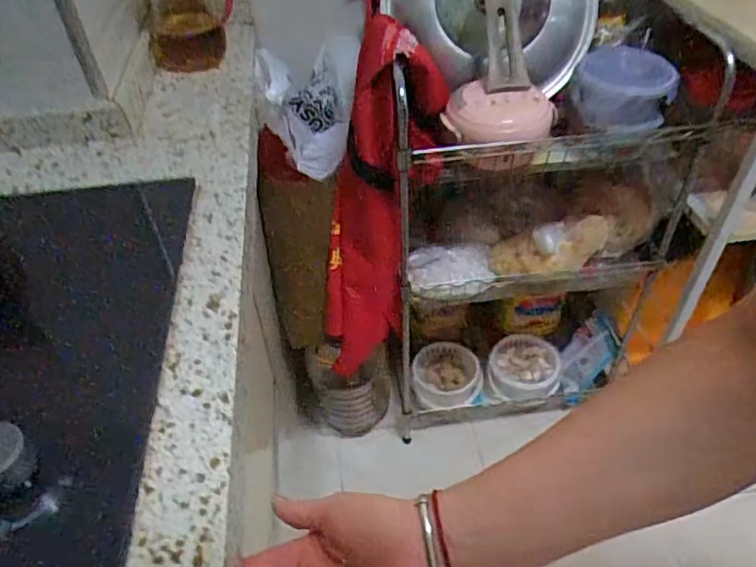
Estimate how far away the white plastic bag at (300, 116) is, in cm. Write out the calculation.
Edges: (323, 44), (322, 181)
Actual size ≈ 21.1 cm
Size in pixels = √((323 − 322)² + (181 − 44)²) = 137 px
Focal length ≈ 580 px
Distance = focal length × actual size ÷ size in pixels = 580 × 21.1 ÷ 137 = 89.3 cm
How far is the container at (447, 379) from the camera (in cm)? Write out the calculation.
Edges: (411, 375), (483, 375)
Actual size ≈ 15.6 cm
Size in pixels = 483 − 411 = 72 px
Distance = focal length × actual size ÷ size in pixels = 580 × 15.6 ÷ 72 = 125.7 cm
